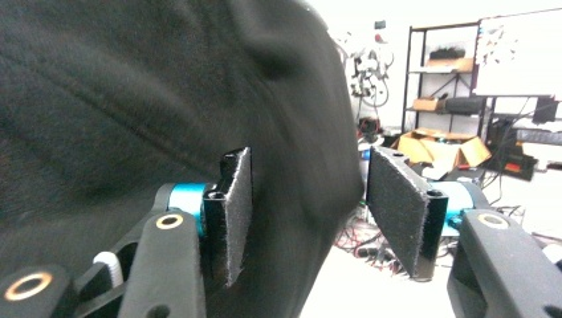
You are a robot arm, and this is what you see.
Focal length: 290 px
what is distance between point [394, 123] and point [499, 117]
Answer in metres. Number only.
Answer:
1.05
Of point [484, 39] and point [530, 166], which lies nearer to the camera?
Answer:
point [484, 39]
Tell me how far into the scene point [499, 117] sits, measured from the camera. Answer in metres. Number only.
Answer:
2.40
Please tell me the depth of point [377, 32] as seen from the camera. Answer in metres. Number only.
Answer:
3.21
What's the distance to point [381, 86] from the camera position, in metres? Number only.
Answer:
3.14
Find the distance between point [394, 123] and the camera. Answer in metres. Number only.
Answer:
3.30
